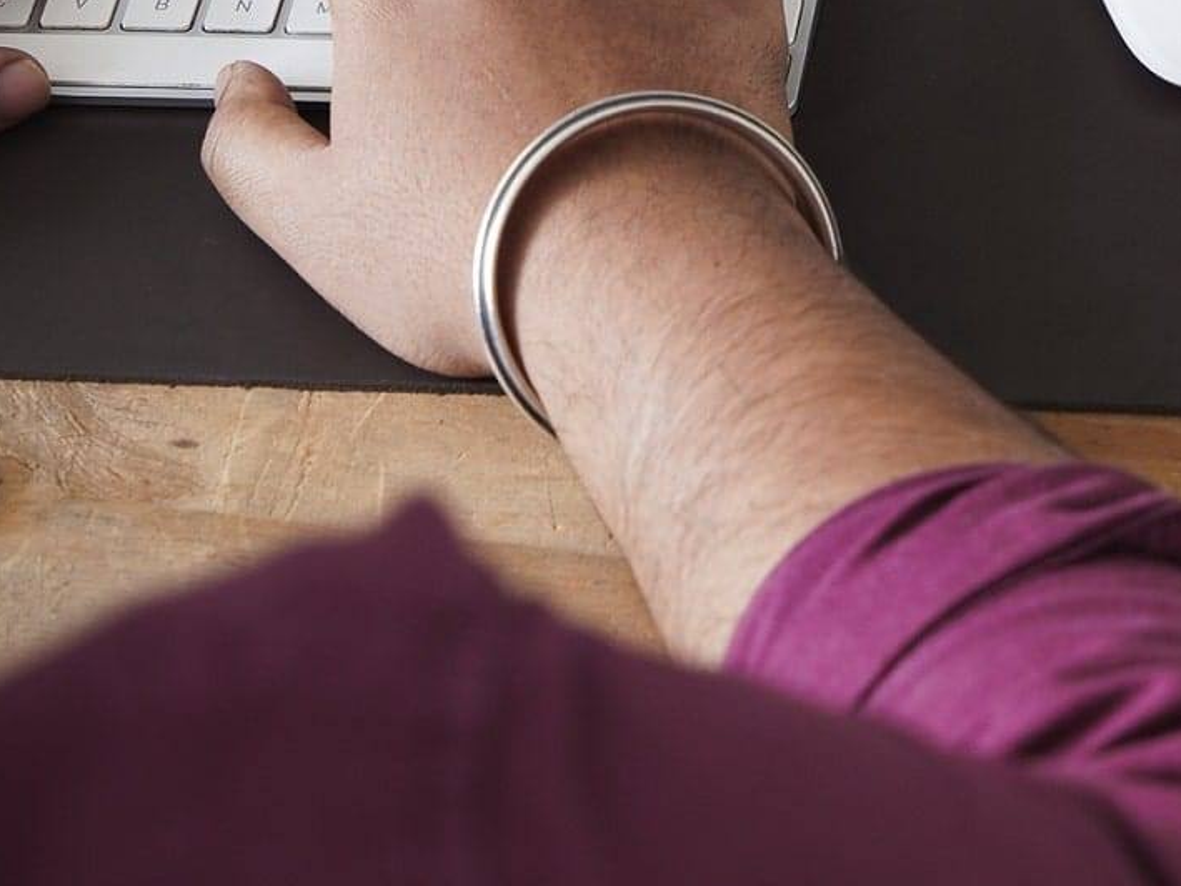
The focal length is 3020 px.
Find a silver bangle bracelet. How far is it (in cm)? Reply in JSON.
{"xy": [583, 129], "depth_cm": 62.2}
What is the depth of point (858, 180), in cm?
67.2
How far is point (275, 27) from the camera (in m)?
0.707
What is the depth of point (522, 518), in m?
0.624
